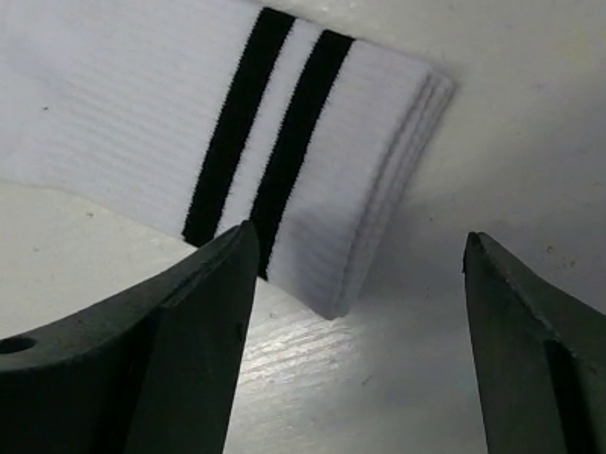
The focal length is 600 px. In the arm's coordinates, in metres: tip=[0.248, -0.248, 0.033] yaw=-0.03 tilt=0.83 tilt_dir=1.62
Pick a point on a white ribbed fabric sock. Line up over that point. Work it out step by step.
White ribbed fabric sock: pixel (67, 63)
Spot straight below the gripper: (369, 230)
Error right in the image ≈ -0.093 m
Error up in the image ≈ 0.047 m
Image right, in the arm's axes = (cos(yaw), sin(yaw)) = (cos(-0.03), sin(-0.03)) = (1.000, -0.030)
Image up, in the arm's axes = (-sin(yaw), cos(yaw)) = (0.030, 1.000)
Move = error right · image right + error up · image up = -0.093 · (1.000, -0.030) + 0.047 · (0.030, 1.000) = (-0.092, 0.050) m
Goal = tip + move = (0.248, -0.248) + (-0.092, 0.050) = (0.156, -0.198) m
Length of the move = √((-0.092)² + 0.050²) = 0.105 m
Lined up before the move (within 0.02 m)? 0.105 ≥ 0.02, so no
